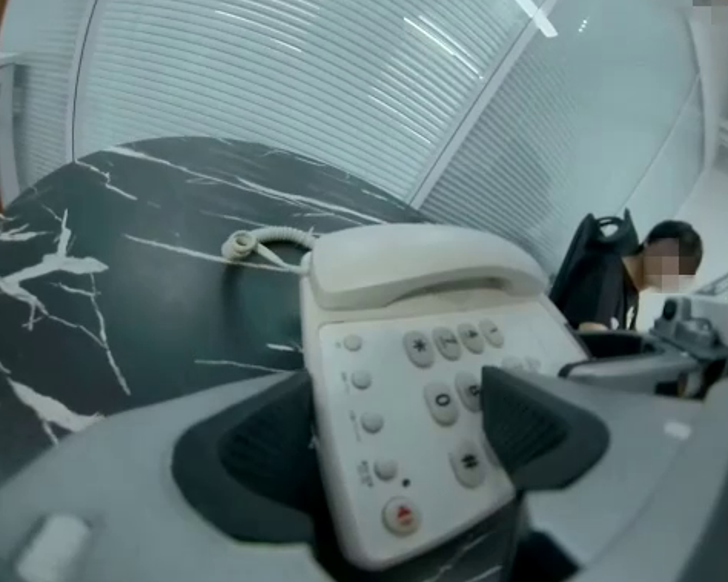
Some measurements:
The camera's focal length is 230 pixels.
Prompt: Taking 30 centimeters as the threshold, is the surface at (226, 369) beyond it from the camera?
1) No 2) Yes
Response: 1

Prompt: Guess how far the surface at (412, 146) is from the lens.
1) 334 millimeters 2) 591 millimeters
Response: 2

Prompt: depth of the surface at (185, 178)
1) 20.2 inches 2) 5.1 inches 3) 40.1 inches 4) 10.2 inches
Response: 4

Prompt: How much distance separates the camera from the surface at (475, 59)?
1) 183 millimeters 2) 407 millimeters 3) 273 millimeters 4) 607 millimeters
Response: 2

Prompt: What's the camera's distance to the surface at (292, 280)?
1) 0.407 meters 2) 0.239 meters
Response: 2

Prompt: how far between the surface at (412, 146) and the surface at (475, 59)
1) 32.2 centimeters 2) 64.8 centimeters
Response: 1

